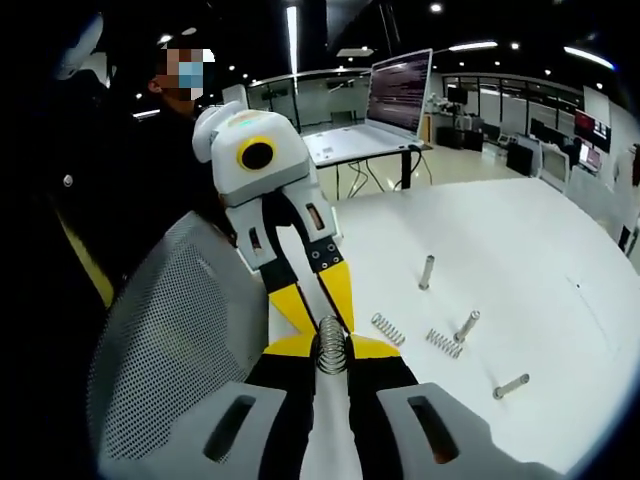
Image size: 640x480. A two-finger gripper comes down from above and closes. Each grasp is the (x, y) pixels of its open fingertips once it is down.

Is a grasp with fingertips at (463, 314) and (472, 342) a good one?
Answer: Yes

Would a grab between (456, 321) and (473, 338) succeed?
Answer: Yes

